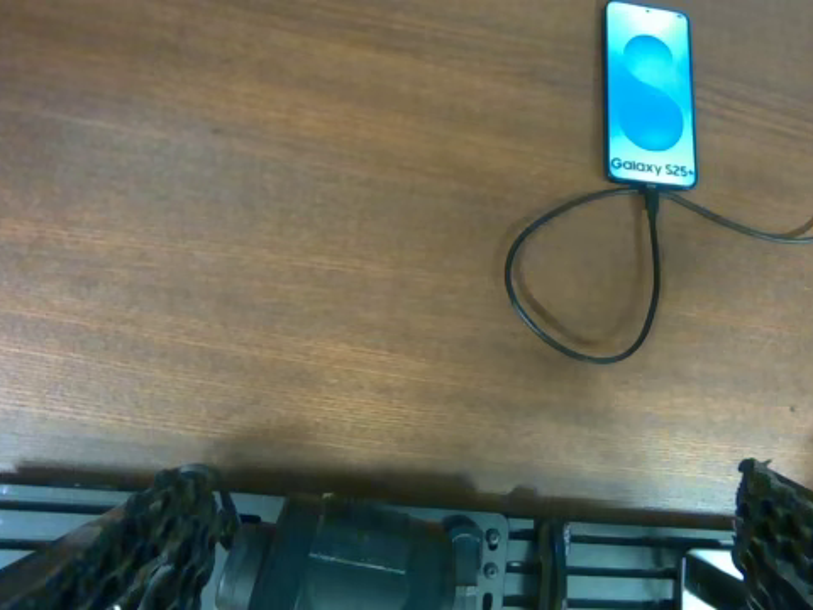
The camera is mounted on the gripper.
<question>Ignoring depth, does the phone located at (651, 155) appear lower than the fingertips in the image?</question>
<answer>Nope.</answer>
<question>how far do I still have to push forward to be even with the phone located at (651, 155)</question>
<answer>About 14.3 inches.</answer>
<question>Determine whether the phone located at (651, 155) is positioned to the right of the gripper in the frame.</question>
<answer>yep</answer>
